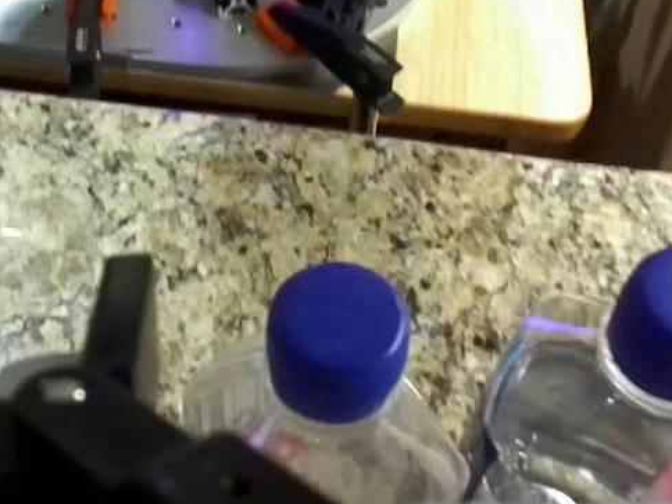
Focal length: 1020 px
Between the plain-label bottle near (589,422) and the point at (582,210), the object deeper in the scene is the point at (582,210).
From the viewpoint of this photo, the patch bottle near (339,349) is 20.9 centimeters away.
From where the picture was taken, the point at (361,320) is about 21.4 centimeters away.
